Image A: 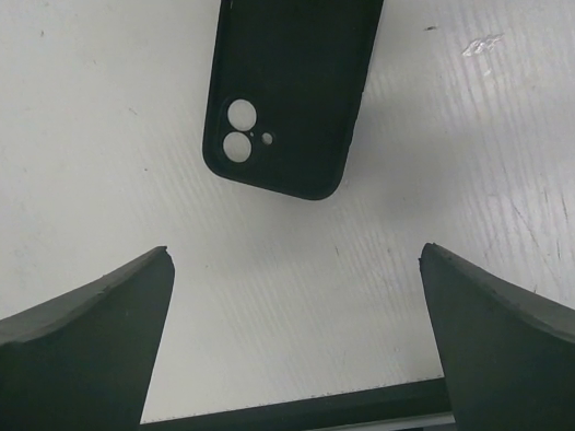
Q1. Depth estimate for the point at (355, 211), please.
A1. 9.0 in

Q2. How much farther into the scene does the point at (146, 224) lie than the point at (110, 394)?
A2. 6.3 in

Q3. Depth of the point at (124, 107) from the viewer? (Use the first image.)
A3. 9.6 in

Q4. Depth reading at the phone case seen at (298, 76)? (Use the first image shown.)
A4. 8.3 in

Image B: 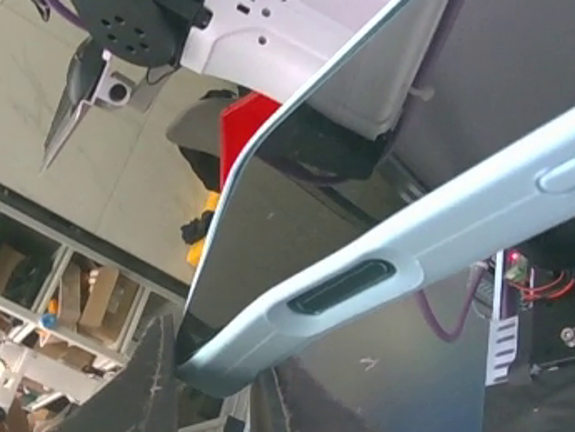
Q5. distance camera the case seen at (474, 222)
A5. 3.4 in

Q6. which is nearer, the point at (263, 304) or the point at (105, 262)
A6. the point at (263, 304)

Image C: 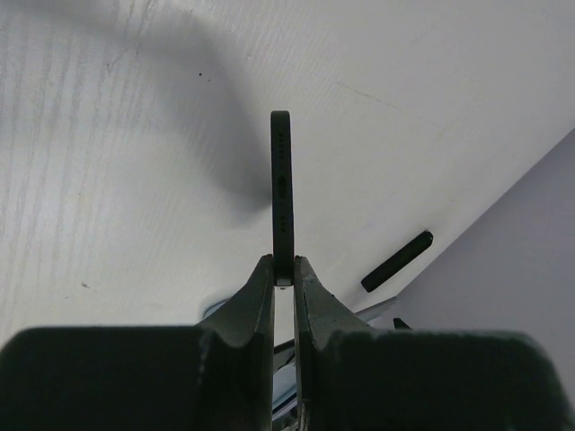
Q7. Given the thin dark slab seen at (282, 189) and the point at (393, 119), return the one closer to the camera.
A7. the thin dark slab seen at (282, 189)

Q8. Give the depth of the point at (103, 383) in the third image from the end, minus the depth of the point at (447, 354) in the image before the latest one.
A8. -18.9 in

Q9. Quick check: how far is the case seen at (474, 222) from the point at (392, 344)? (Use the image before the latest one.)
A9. 23.1 in

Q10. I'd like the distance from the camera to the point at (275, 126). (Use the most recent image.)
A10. 5.4 in

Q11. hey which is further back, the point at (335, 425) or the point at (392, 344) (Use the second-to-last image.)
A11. the point at (392, 344)

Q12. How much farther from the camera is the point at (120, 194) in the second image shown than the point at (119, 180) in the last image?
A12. 109.1 in

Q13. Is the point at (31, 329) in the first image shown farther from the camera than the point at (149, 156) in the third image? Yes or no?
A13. no

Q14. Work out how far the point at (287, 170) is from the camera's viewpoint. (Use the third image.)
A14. 5.3 in

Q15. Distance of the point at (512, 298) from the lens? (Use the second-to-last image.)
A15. 21.8 in

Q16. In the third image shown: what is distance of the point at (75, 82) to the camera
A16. 5.1 in

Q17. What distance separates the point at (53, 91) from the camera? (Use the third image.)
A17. 5.1 in

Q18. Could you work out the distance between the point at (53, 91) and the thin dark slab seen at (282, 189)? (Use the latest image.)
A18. 3.6 in

